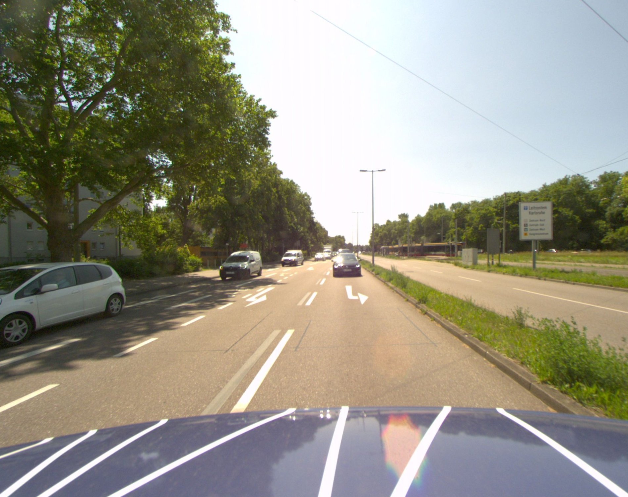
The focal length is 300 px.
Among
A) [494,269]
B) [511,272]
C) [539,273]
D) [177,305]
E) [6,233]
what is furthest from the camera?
[6,233]

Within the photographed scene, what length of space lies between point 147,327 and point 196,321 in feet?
3.53

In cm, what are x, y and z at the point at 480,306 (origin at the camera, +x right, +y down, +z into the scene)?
(497, 171, 844)

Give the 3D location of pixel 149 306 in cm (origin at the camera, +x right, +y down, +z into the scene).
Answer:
(-552, 200, 1096)

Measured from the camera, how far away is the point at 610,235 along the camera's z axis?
69200mm

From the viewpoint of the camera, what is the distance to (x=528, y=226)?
17.5m

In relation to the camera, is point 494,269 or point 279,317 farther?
point 494,269

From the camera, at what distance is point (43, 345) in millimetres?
6701

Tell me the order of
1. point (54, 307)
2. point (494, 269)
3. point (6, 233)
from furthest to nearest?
point (6, 233) > point (494, 269) > point (54, 307)

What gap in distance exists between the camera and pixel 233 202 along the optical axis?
34996mm

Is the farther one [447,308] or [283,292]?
[283,292]

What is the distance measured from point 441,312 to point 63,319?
8.56 m

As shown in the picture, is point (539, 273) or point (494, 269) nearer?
point (539, 273)

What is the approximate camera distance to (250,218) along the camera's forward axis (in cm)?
4321

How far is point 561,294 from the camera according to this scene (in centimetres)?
1041

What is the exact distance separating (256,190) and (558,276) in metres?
30.7

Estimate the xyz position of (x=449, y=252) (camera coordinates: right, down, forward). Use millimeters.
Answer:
(31799, 946, 67279)

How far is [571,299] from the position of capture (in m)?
9.23

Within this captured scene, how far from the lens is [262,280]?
18937 millimetres

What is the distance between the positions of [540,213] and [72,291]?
22.2 m

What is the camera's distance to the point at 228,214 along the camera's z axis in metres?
40.1

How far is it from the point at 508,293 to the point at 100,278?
13.3 m

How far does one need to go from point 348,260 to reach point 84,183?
1485cm
